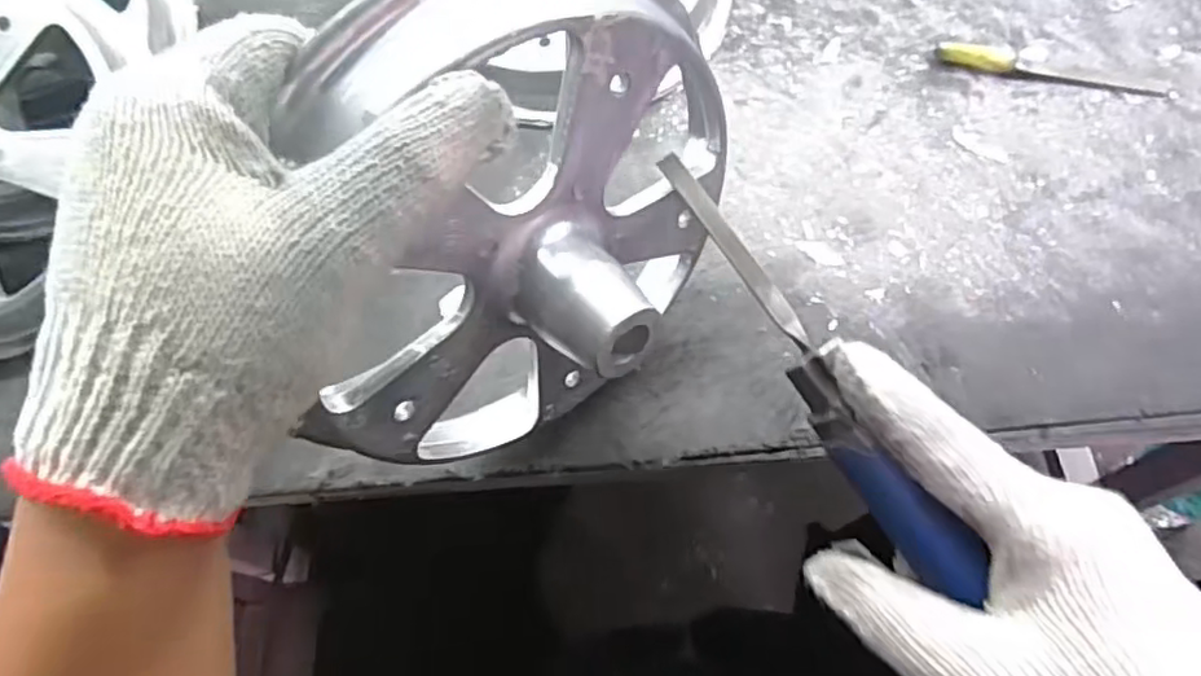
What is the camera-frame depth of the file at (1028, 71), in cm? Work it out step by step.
Edge pixels: (933, 49), (1170, 92)
Actual size across the view ≈ 13.8 cm
Size in pixels = √((1170 - 933)² + (92 - 49)²) = 241 px
Focal length ≈ 780 px
Distance from the camera = focal length · actual size / size in pixels = 780 · 13.8 / 241 = 44.7 cm
